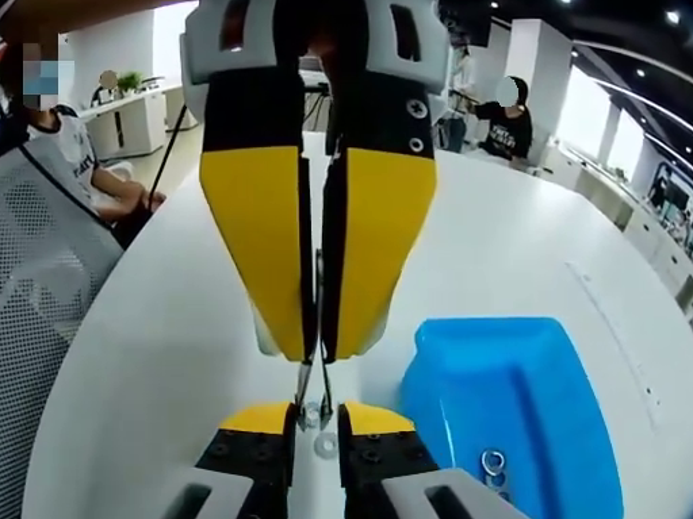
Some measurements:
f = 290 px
From the viewpoint of this photo, the point at 106,349 is 14.5 cm away.
From the viewpoint of this photo, the point at 244,325 is 19.0 cm away.
From the viewpoint of this photo, the point at 244,323 is 19.1 cm away.
From the viewpoint of this photo, the point at 412,418 is 14.3 cm away.
From the viewpoint of this photo, the point at 291,422 is 8.4 cm away.
